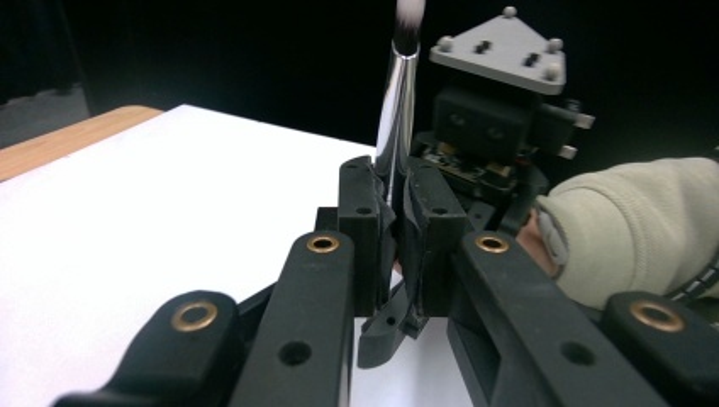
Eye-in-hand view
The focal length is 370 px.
Prompt: How distant is the point at column 367, row 204 from the makeup brush at pixel column 395, row 109 (m)?
Response: 0.027 m.

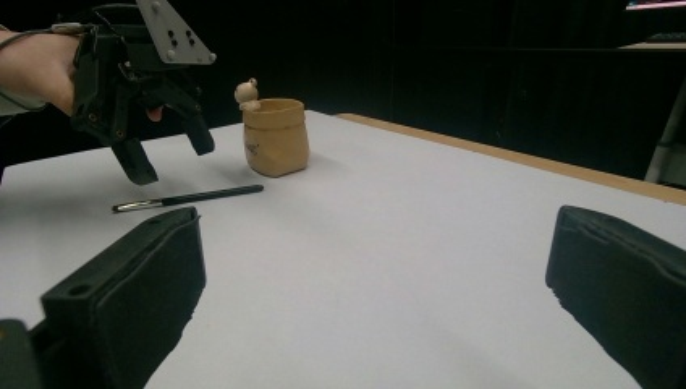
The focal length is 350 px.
Prompt: How distant is the point at column 136, row 91 from the holder at pixel column 275, row 136 (m)?
Response: 0.139 m.

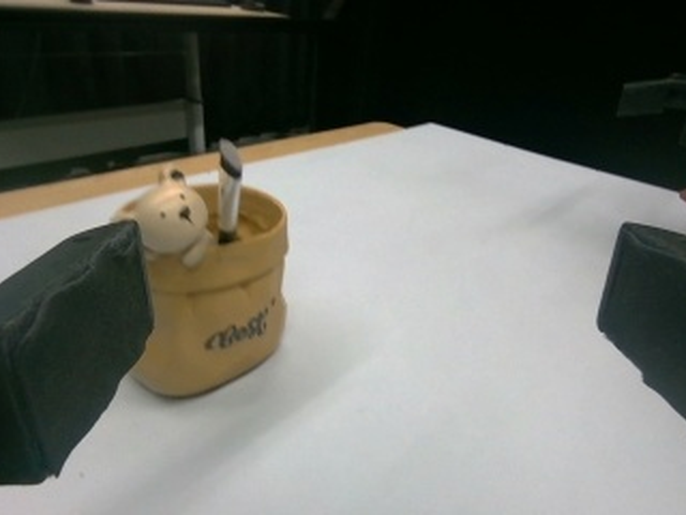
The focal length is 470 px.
Prompt: How distant is the point at column 331, row 230 from the pot at pixel column 215, row 295 (m)?
Response: 0.196 m.

